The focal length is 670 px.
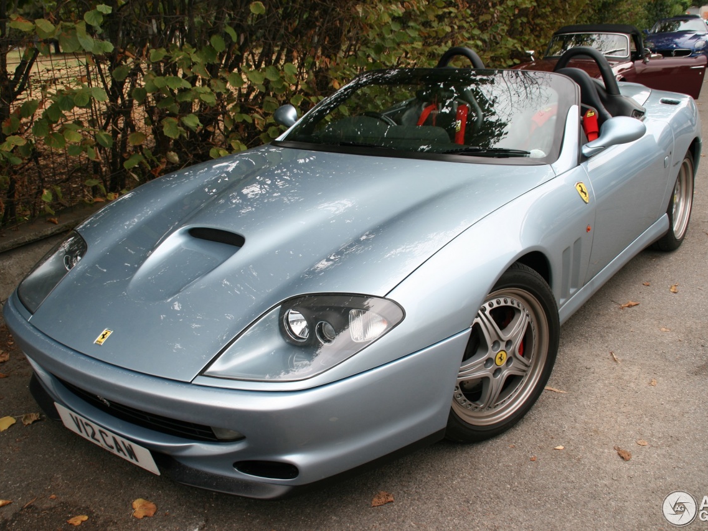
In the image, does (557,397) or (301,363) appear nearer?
(301,363)

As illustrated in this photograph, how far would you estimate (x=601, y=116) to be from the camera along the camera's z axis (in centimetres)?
356

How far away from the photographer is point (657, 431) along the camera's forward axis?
2.54 m

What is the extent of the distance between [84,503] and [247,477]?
680 mm

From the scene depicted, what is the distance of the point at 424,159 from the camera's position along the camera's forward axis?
287 centimetres

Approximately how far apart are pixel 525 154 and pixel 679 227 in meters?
2.18

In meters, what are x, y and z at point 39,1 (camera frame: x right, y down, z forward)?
(-1.68, -1.41, 3.56)

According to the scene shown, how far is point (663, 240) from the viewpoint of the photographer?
428 cm

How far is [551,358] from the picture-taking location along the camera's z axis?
8.64 ft

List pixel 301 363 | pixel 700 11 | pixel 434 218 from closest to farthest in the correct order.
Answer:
pixel 301 363
pixel 434 218
pixel 700 11

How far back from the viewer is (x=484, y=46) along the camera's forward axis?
866 cm

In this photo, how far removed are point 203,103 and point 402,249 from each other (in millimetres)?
3016

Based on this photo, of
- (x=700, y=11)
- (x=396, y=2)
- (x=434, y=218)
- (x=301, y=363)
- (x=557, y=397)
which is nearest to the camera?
(x=301, y=363)

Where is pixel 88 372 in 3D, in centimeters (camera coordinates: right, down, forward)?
(-79, 32, 197)

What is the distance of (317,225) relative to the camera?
7.74 ft

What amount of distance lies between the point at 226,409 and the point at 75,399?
0.69 meters

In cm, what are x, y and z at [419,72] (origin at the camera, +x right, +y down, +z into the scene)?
(34, -101, 350)

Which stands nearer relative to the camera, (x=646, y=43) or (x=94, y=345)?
(x=94, y=345)

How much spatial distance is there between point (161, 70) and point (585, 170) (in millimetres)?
2740

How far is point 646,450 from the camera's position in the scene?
2.43m

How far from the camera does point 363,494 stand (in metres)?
2.24

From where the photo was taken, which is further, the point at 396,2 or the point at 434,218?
the point at 396,2

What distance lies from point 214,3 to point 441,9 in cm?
271
